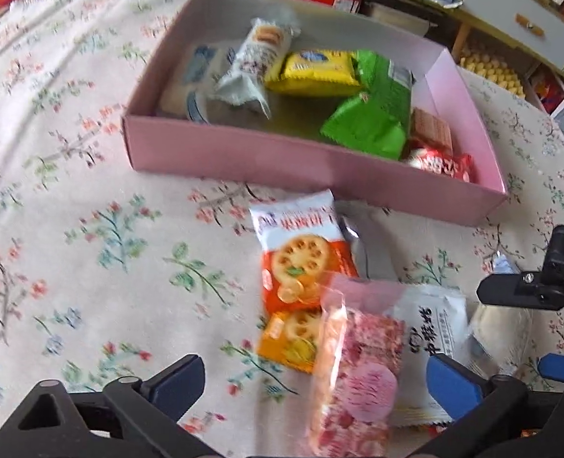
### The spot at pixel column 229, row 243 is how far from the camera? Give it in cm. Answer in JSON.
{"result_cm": 20.3}

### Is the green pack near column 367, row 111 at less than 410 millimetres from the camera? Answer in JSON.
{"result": true}

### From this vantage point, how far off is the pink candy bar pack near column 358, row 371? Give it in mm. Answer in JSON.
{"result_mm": 148}

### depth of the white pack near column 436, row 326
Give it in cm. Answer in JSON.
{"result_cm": 18.3}

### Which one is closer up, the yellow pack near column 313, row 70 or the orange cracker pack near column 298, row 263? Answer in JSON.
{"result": "orange cracker pack"}

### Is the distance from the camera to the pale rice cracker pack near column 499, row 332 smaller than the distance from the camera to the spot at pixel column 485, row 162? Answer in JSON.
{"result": true}

